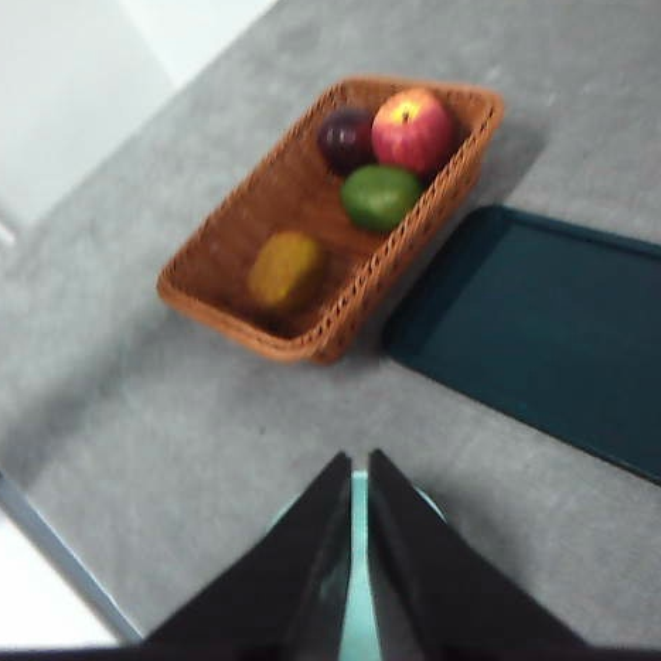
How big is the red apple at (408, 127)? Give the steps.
True span ≈ 6.8 cm
Edges: (376, 117), (454, 142)
Apparent span = √((454 - 376)² + (142 - 117)²) = 82 px
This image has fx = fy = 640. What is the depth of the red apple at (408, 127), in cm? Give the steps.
Distance from the camera = focal length × true span / apparent span = 640 × 6.8 / 82 = 53.1 cm
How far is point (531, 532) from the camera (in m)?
0.374
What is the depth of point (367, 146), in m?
0.552
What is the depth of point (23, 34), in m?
1.307
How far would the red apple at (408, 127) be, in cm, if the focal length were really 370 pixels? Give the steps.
Distance from the camera = focal length × true span / apparent span = 370 × 6.8 / 82 = 30.7 cm
